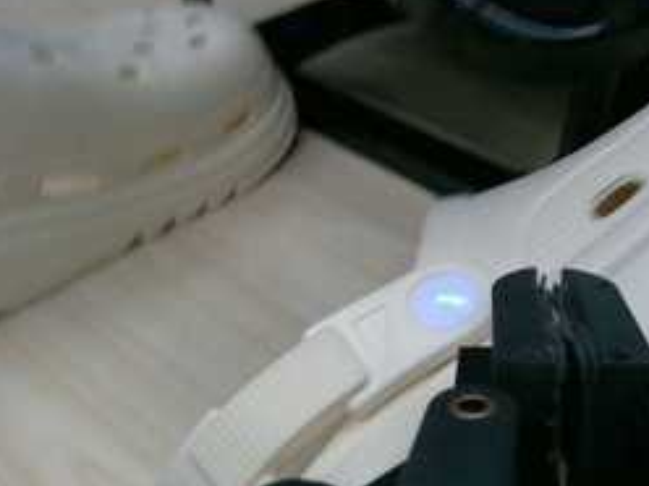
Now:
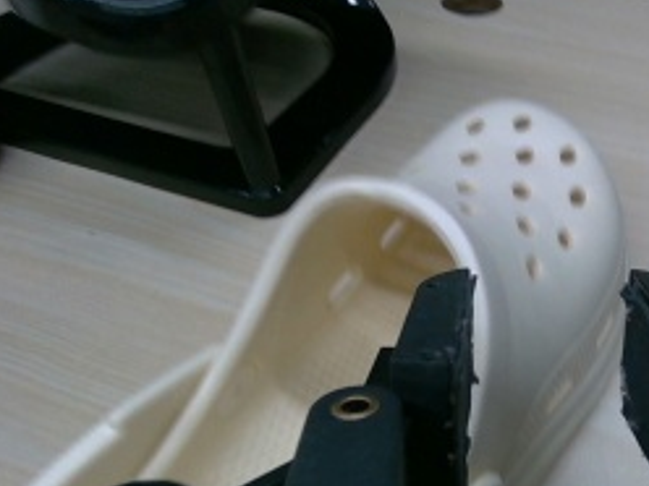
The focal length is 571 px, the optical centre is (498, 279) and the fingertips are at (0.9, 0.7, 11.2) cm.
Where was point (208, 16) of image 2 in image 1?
[607, 53]
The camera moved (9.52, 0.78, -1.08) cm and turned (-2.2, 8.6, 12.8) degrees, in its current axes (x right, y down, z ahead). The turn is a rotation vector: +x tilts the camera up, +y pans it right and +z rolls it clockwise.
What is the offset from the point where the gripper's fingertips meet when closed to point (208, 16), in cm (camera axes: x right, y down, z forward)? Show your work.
Same point in image 1: (607, 53)
Lens distortion: small
With the camera's turn undone = (607, 53) rotated by (2.2, -8.6, -12.8) degrees = (467, 21)
Shift in x = 467 - 208 = 259 px
Pixels from centre = 467 - 498 = -31 px
Depth = (focal length * move right - pixels from centre * move ahead) / shift = (571 * 9.52 - (-31) * (-1.08)) / 259 = (5435.92 - 33.48) / 259 = 5402.44 / 259 = 20.9 cm
Right of the camera ≈ -10.8 cm
Down from the camera ≈ -9.7 cm
From the fingertips = (right, down, depth) - fingertips = (-10.8, -9.7, 20.9) - (0.9, 0.7, 11.2) = (-11.7, -10.4, 9.7) cm
Between the fingers? no
